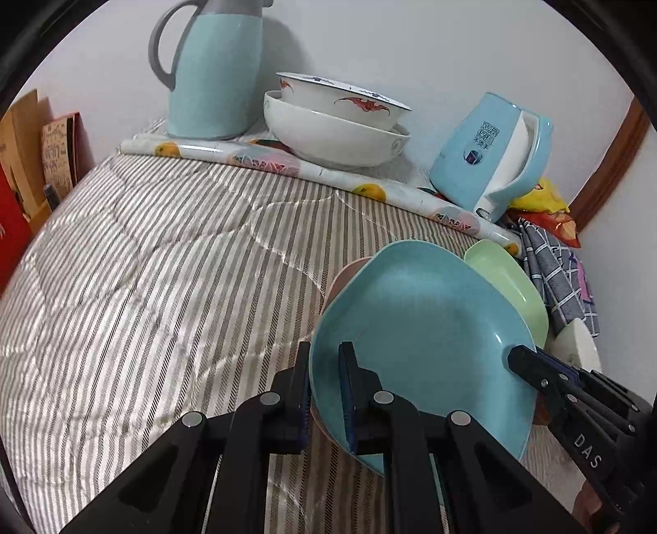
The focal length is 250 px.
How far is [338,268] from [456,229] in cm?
20.4

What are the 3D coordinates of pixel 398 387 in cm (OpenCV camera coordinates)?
(4.3, 5.9, 13.5)

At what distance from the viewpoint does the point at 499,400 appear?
0.414 ft

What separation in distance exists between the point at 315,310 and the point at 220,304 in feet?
0.222

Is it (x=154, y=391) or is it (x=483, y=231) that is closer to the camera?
(x=154, y=391)

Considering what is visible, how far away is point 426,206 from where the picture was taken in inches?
10.88

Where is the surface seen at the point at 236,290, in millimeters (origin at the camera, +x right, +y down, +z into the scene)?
(-62, 3, 172)

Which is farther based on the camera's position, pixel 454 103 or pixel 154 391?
pixel 454 103

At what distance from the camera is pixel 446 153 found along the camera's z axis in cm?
32.1

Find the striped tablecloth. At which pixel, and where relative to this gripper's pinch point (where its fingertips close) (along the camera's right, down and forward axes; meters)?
[164, 267], offset (-0.120, -0.049, 0.033)

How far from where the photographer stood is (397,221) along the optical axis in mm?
274

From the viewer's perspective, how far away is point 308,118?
0.682 feet

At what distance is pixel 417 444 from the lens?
5.5cm

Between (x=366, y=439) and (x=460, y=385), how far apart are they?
0.373ft

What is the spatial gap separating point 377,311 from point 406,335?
2.5 cm

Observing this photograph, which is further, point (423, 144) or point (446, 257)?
point (423, 144)

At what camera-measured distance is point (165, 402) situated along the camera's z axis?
11.6cm

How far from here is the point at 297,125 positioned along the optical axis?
21.8 cm
